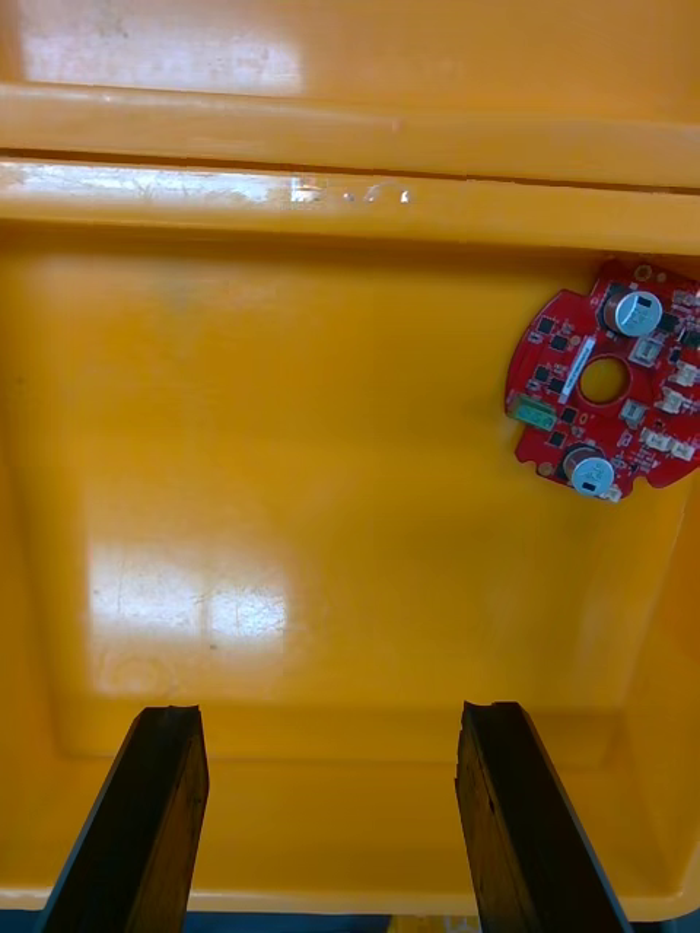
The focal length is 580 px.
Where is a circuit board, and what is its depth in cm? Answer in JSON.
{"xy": [607, 381], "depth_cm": 23.0}
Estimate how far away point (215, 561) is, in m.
0.264
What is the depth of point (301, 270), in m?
0.217
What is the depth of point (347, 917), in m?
0.301
